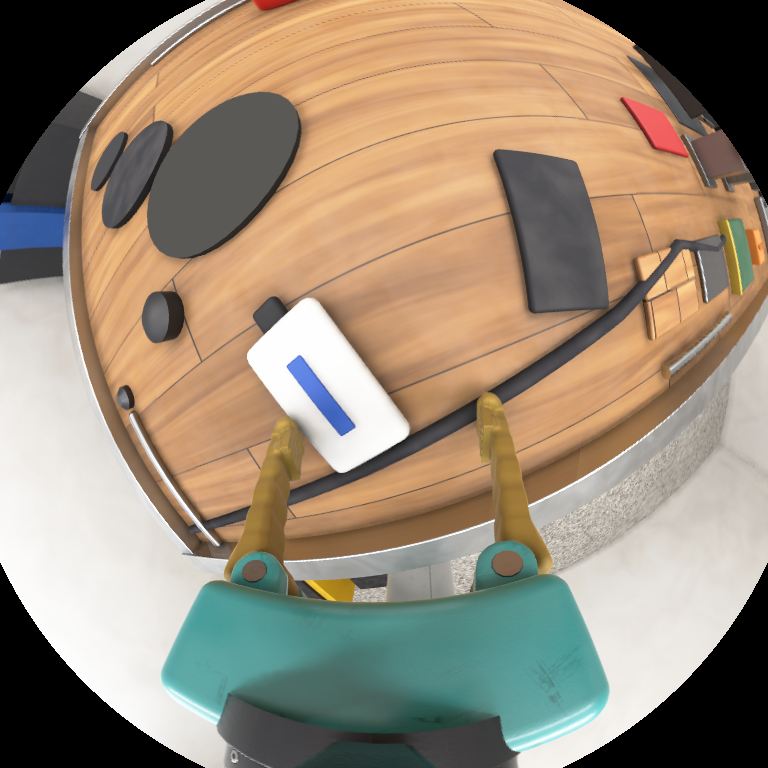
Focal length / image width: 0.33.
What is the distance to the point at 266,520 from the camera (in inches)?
3.37

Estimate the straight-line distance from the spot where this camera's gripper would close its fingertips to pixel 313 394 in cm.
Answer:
5.4

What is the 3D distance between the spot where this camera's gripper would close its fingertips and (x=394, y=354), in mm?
50

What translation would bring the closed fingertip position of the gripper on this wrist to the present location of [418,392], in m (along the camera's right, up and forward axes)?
(0.023, 0.023, 0.007)

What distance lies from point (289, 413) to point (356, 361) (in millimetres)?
63

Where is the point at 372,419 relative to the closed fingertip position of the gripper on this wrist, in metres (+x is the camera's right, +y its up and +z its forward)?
(-0.010, 0.005, -0.004)

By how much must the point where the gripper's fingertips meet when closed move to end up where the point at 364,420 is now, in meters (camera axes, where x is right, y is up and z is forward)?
(-0.015, 0.004, -0.003)

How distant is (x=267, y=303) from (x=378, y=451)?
0.13 m

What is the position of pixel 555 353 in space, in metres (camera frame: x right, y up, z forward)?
(0.125, 0.022, 0.156)

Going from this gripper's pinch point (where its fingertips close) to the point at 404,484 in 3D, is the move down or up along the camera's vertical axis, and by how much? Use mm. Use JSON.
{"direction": "down", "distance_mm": 56}

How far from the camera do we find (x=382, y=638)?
33mm

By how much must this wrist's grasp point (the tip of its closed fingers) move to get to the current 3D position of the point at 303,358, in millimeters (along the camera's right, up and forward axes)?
(-54, 46, -14)

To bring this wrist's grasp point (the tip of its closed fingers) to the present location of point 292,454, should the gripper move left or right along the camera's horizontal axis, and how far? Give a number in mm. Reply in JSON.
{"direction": "left", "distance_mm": 56}

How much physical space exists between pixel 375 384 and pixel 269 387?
7.7 cm

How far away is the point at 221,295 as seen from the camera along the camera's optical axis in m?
0.17

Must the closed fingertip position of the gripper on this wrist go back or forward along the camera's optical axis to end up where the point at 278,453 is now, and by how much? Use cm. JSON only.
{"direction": "back", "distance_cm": 3.9}

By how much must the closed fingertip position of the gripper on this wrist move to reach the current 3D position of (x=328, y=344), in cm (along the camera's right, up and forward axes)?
(-3.7, 5.4, -1.6)

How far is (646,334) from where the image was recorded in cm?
14.8

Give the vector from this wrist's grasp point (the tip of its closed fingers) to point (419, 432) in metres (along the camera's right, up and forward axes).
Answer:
(0.024, -0.006, 0.009)

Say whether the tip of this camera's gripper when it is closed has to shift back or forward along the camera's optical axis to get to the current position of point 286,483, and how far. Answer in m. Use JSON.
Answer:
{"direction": "back", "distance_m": 0.047}
